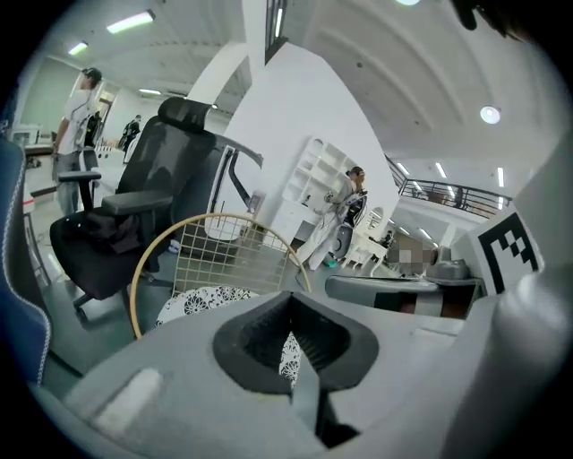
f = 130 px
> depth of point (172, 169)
approximately 49.5 cm
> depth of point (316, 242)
approximately 171.5 cm
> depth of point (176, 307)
approximately 28.6 cm
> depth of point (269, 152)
approximately 197.9 cm
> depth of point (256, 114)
approximately 174.7 cm
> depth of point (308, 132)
approximately 189.7 cm
